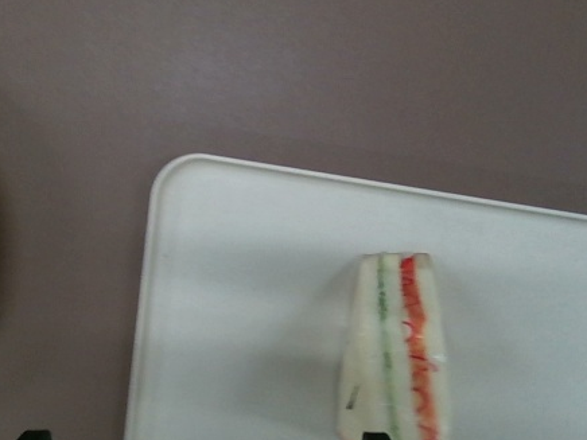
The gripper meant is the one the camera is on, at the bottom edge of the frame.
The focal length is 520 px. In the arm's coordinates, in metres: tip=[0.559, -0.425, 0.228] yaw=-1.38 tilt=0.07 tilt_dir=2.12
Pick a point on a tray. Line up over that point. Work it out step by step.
Tray: pixel (559, 300)
Spot straight below the gripper: (250, 284)
Gap right in the picture ~ 0.219 m
Gap up in the picture ~ -0.012 m
Picture right, in the arm's axes = (cos(yaw), sin(yaw)) = (cos(-1.38), sin(-1.38)) = (0.190, -0.982)
Picture up, in the arm's axes = (-sin(yaw), cos(yaw)) = (0.982, 0.190)
Move = gap right * picture right + gap up * picture up = 0.219 * (0.190, -0.982) + (-0.012) * (0.982, 0.190) = (0.030, -0.217) m
New position = tip + move = (0.559, -0.425) + (0.030, -0.217) = (0.589, -0.642) m
Distance to move = sqrt(0.030**2 + (-0.217)**2) = 0.219 m
Lined up to begin with (within 0.02 m)? 0.219 >= 0.02, so no
